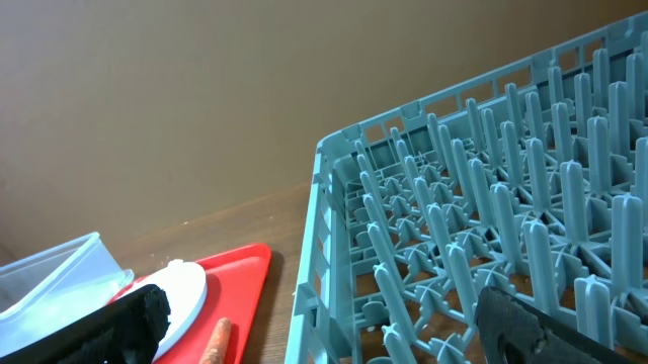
Query: What forward advance puts the fingertips level with the red tray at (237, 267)?
Result: Ignoring sideways offset, the red tray is ahead of the fingertips along the gripper's axis by 314 mm.
Query: What two moves in the plane normal to the approach direction would put the TCP in line with the carrot?
Result: To line the gripper up with the carrot, it should move 111 mm left and 223 mm down.
Query: need to line the fingers up with the red tray, which way, left or right?
Result: In the photo, the red tray is found to the left of the gripper.
